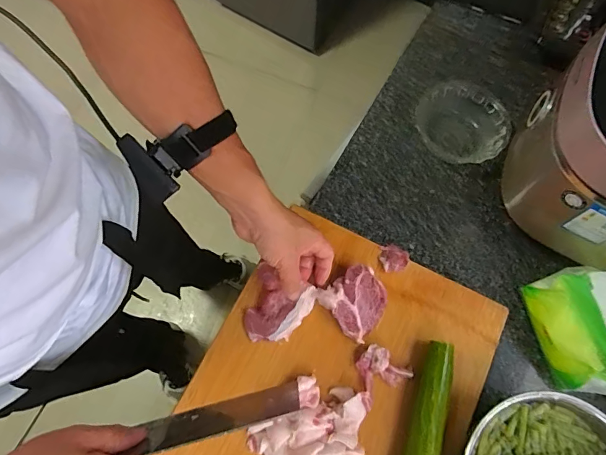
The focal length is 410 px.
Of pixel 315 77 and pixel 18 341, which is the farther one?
pixel 315 77

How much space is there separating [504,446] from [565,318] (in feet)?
0.541

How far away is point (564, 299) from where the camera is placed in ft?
1.591

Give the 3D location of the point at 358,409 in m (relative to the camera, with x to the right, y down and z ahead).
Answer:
(0.063, 0.206, 0.465)

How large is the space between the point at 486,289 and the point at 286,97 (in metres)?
1.251

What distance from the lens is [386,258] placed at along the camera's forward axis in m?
0.534

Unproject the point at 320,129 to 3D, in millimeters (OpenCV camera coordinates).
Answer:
(68, -378, 1581)

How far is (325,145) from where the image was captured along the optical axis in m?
1.580

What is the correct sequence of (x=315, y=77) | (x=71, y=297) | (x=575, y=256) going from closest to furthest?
(x=71, y=297) → (x=575, y=256) → (x=315, y=77)

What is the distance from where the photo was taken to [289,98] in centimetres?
160.6

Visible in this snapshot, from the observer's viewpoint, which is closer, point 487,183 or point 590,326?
point 590,326

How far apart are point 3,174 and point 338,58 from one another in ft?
5.098

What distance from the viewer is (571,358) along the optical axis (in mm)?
476

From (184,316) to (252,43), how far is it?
3.424 ft

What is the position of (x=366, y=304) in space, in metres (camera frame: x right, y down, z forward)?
(0.079, 0.094, 0.504)

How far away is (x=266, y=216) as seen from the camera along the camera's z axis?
1.375 feet

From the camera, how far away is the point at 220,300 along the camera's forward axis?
1.356m

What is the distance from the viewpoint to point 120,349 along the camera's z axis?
1.149m

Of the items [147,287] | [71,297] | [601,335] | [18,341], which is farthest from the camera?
[147,287]

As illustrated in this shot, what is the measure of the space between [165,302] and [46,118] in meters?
1.039

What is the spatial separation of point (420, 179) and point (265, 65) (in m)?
1.189

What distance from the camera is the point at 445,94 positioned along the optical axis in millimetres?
620

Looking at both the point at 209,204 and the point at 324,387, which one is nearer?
the point at 324,387
